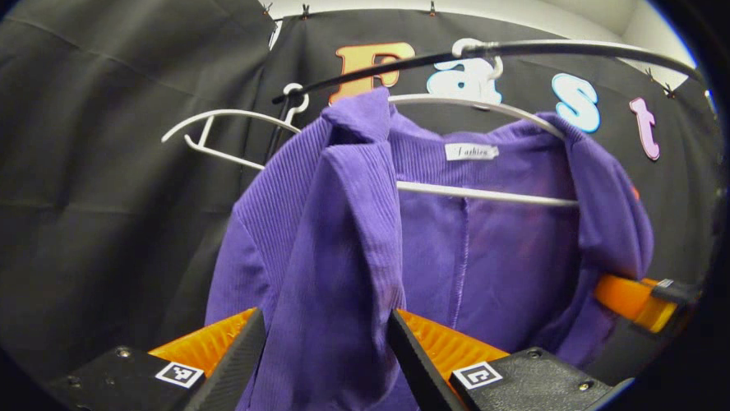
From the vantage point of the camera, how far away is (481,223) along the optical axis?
0.23 metres

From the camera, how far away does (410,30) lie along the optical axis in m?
0.72

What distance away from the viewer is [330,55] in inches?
30.50

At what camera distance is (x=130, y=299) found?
1.416 ft

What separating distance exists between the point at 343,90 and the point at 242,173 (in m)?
0.46

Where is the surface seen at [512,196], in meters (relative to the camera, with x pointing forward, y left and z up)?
(0.210, -0.133, 0.007)

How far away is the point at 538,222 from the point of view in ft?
0.73

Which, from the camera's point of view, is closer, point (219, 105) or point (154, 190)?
point (154, 190)

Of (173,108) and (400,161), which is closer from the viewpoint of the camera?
(400,161)

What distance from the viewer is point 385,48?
0.73 meters

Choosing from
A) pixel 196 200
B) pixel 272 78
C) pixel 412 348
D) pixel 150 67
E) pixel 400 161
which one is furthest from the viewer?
pixel 272 78

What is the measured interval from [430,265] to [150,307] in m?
0.75

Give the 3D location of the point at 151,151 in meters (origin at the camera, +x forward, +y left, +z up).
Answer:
(0.476, 0.519, 0.144)

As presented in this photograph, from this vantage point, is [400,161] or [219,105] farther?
[219,105]

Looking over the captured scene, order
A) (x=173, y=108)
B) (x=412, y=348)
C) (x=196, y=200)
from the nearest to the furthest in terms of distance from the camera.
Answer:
(x=412, y=348) → (x=173, y=108) → (x=196, y=200)

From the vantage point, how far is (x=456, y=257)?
0.23 m

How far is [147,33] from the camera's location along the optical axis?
326 millimetres

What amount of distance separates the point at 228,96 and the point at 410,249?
806 millimetres

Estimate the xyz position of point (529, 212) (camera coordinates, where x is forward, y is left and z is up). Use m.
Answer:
(0.225, -0.164, -0.010)

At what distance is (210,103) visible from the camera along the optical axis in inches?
25.04

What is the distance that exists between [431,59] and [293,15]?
1.05 m

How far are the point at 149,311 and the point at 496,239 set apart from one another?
82.1cm
